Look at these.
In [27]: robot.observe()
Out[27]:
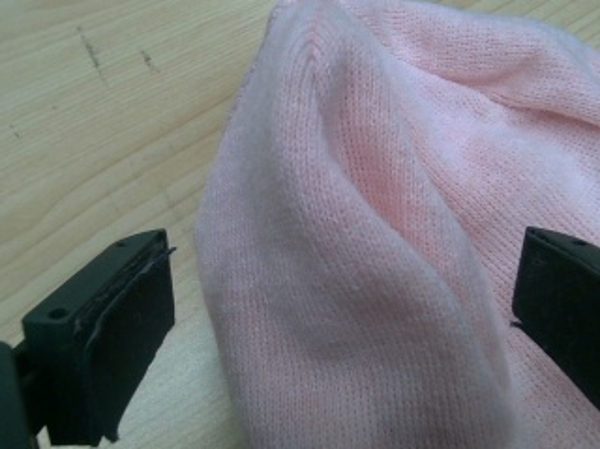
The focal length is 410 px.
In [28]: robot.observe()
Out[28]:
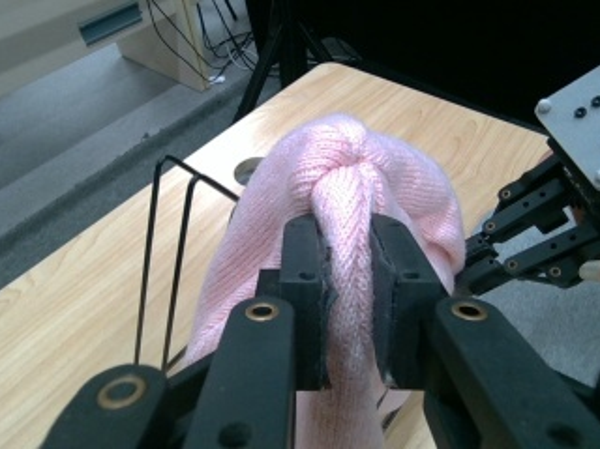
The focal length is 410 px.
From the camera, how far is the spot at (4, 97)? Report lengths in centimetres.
approx. 169.7 centimeters
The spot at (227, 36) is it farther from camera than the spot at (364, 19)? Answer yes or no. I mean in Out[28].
yes
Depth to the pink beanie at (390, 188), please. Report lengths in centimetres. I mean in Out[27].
approx. 11.4 centimeters
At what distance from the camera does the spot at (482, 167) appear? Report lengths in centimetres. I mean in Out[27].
approx. 14.5 centimeters
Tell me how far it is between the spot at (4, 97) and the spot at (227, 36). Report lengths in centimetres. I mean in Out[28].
approx. 100.6 centimeters
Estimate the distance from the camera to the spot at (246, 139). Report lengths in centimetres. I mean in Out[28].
approx. 50.4 centimeters
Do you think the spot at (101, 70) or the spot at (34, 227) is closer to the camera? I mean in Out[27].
the spot at (34, 227)
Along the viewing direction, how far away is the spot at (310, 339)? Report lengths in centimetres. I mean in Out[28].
approx. 8.0 centimeters
